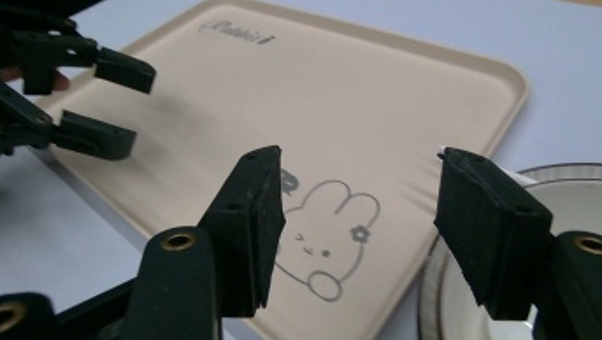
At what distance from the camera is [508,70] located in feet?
0.939

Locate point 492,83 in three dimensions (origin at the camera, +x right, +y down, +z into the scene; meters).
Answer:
(0.153, -0.069, 0.292)

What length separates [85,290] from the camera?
24.5 cm

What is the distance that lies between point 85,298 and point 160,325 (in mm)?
226

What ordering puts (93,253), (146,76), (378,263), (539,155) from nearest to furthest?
1. (378,263)
2. (539,155)
3. (93,253)
4. (146,76)

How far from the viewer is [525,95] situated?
0.858ft

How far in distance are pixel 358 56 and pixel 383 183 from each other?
151 millimetres

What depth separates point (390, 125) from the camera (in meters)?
0.284

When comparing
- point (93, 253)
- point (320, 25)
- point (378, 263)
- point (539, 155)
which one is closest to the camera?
point (378, 263)

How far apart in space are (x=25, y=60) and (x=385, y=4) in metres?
0.329

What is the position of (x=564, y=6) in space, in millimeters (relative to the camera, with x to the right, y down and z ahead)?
(255, -159, 347)

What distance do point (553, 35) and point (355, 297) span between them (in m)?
0.294

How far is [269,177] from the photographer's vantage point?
88 mm

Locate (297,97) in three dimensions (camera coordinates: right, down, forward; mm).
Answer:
(-2, -63, 328)

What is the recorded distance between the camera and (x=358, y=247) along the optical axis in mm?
223

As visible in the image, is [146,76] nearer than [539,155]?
No

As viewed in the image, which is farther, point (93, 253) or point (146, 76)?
point (146, 76)

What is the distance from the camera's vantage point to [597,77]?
278 millimetres

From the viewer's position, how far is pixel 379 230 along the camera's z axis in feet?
0.747

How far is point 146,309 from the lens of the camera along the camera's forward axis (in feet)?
0.183

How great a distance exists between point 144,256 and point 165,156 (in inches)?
10.08

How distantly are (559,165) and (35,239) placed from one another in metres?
0.340

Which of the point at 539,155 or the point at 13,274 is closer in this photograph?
the point at 539,155
